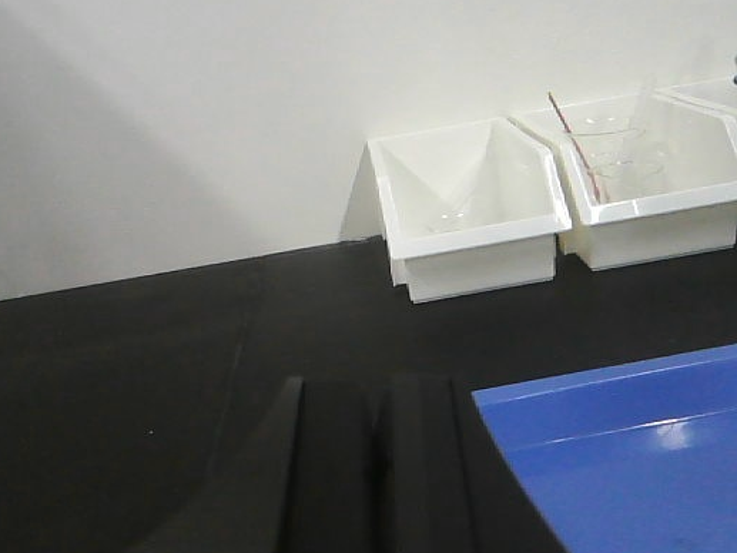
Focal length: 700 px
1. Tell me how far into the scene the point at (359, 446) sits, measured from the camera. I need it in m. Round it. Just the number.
0.09
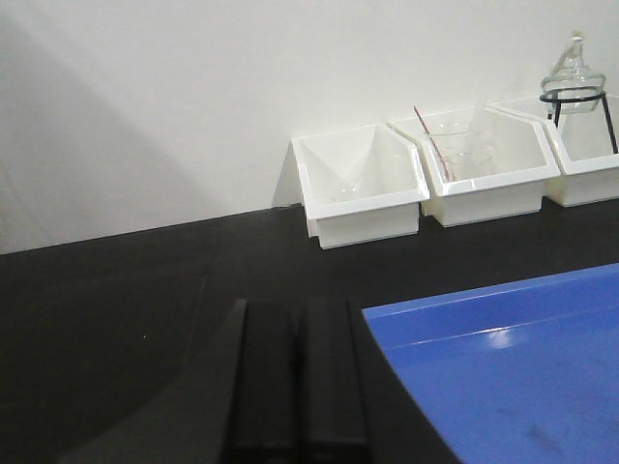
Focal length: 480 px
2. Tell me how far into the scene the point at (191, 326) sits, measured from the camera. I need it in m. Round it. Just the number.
0.51
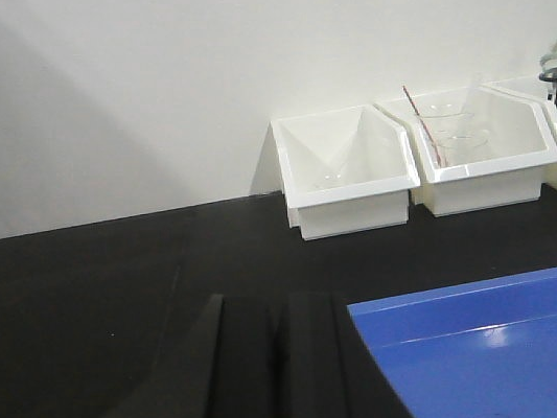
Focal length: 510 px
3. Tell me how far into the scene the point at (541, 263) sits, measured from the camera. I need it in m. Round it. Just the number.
0.50
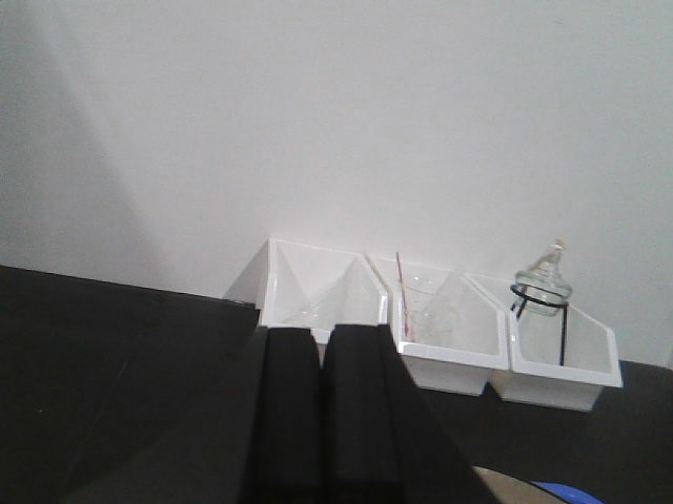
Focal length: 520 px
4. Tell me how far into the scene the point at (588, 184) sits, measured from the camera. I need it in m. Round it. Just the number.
0.87
